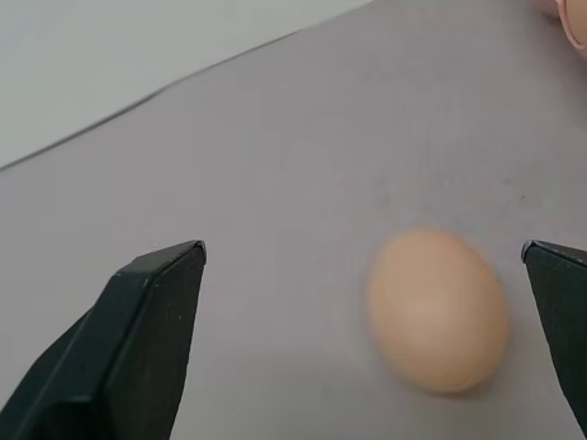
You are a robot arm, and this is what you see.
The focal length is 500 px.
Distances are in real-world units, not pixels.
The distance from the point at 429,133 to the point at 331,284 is 8.1 cm.
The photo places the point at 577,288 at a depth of 8.2 cm.
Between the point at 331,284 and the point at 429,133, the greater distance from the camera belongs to the point at 429,133.
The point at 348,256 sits 18.3 cm from the camera.
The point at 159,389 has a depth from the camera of 7.5 cm.
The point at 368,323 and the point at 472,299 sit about 4.1 cm from each other.
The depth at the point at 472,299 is 13.1 cm.
